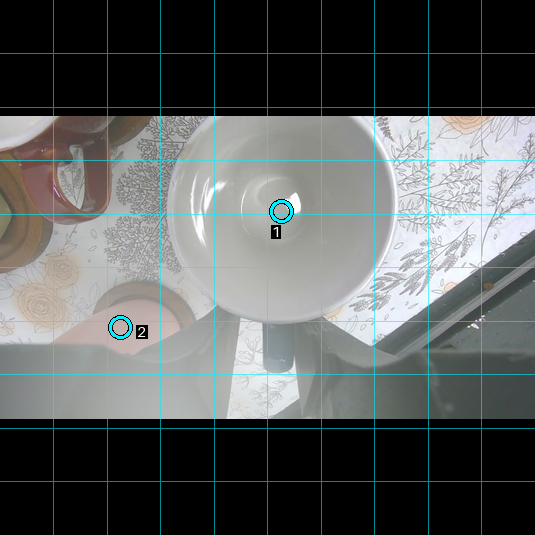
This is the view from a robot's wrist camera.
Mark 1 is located 52 mm from the end effector's fingertips.
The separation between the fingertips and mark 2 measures 93 mm.
